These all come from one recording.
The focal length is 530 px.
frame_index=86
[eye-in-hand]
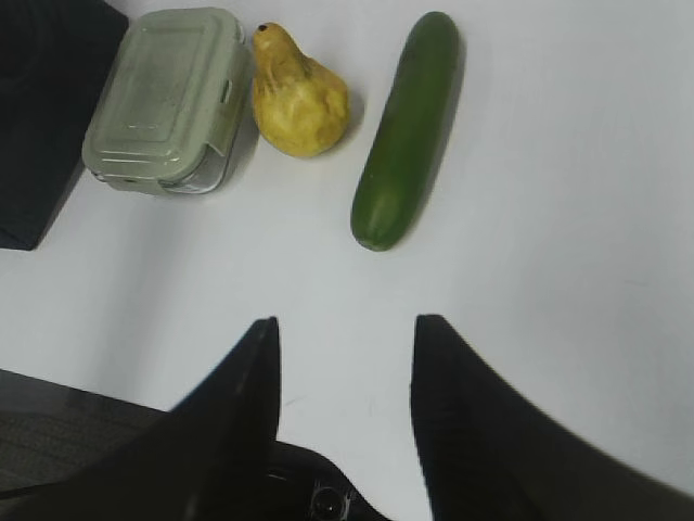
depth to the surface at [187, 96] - 0.374 meters.
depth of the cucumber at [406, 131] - 0.338 meters.
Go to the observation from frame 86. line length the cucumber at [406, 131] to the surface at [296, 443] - 0.205 meters.
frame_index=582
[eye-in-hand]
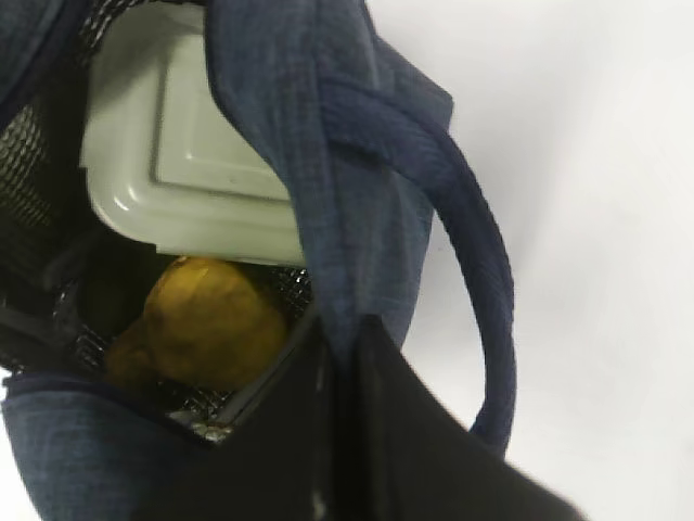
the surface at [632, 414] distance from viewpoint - 0.281 meters.
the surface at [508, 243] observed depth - 0.304 meters.
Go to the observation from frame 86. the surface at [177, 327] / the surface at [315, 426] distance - 0.127 meters.
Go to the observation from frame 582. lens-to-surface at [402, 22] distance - 0.339 meters.
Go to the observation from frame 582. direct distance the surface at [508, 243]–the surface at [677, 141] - 0.112 meters.
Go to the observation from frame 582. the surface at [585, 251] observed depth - 0.299 meters.
